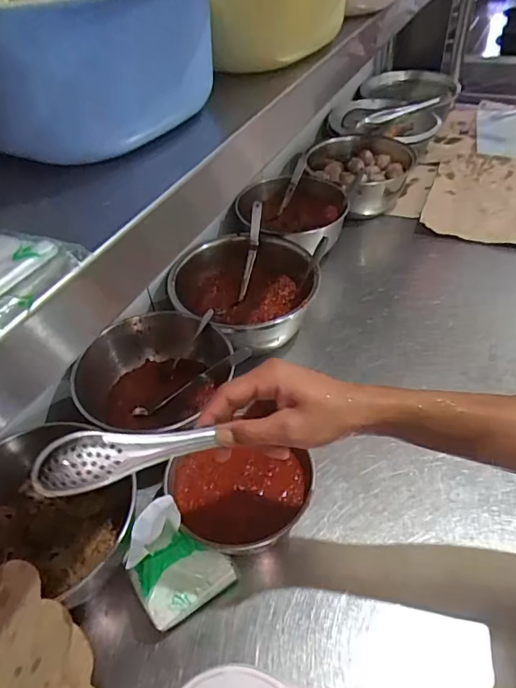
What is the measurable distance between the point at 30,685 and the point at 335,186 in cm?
88.2

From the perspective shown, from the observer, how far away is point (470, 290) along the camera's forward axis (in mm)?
863

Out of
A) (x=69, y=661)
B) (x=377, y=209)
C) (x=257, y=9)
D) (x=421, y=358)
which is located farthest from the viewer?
(x=377, y=209)

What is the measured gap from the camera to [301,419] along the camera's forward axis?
38.3 centimetres

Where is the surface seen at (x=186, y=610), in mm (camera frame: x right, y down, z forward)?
(-73, 272, 498)

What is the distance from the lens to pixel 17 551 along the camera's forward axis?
555 millimetres

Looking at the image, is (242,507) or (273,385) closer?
(273,385)

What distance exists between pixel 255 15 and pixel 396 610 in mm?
690

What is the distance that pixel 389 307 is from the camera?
2.799 ft

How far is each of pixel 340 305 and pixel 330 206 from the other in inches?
9.40

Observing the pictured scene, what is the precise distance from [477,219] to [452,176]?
7.95 inches

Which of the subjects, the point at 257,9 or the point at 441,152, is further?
the point at 441,152

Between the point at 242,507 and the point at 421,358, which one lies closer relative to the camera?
the point at 242,507

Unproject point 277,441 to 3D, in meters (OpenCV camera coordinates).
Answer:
(0.016, 0.077, 0.384)

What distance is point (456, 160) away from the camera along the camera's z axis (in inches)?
47.53

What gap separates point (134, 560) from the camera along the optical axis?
483 mm

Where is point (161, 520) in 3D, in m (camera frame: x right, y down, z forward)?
(-0.099, 0.180, 0.497)

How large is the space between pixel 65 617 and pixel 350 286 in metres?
0.676

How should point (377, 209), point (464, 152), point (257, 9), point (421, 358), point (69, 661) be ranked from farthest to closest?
point (464, 152), point (377, 209), point (421, 358), point (257, 9), point (69, 661)

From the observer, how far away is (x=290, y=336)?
2.489ft

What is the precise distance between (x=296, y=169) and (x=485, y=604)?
810mm

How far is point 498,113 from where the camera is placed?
1419 millimetres

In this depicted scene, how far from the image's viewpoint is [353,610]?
20.25 inches
